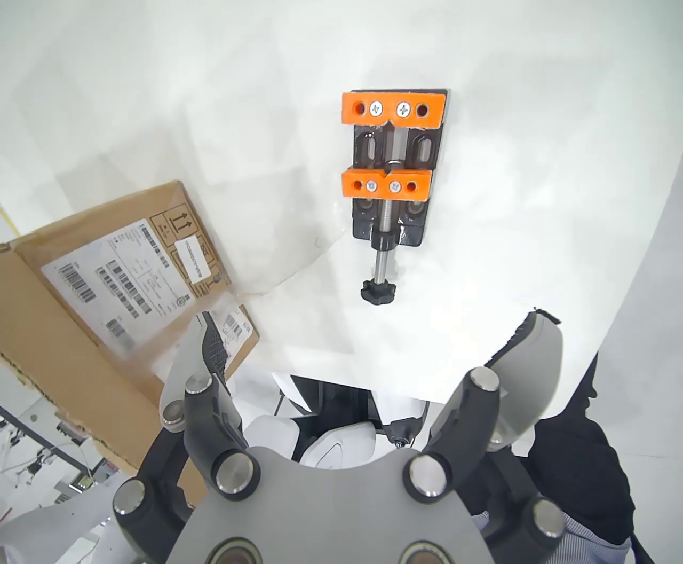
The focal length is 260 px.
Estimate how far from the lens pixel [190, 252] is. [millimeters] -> 297 millimeters.
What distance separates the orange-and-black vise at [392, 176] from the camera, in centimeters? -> 16.0 centimeters.
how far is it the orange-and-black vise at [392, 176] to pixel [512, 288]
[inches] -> 6.1 inches.
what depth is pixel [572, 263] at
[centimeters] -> 19.8 centimeters.
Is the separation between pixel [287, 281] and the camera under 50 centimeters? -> Yes.
